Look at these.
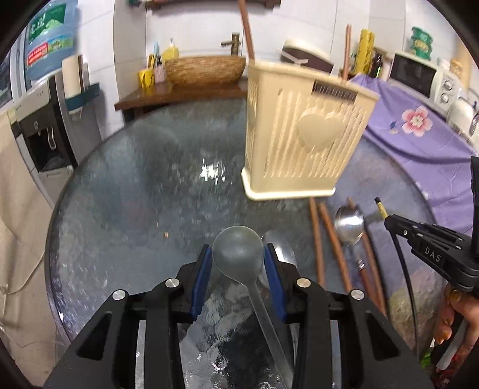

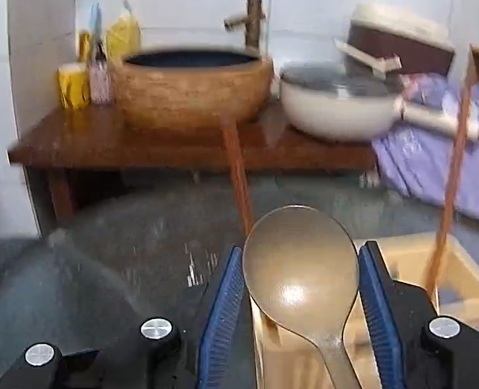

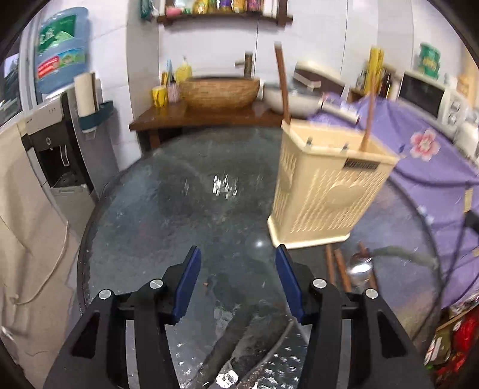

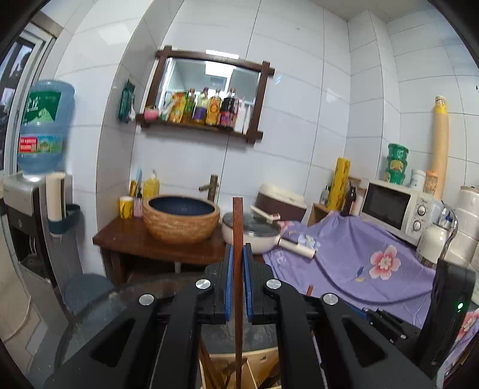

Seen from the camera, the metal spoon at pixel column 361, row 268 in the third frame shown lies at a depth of 7.9 in.
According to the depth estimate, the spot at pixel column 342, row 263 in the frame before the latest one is 8.9 in from the camera.
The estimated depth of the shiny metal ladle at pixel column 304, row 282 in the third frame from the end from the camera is 4.9 in.
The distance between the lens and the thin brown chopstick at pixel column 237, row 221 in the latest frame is 4.4 in.
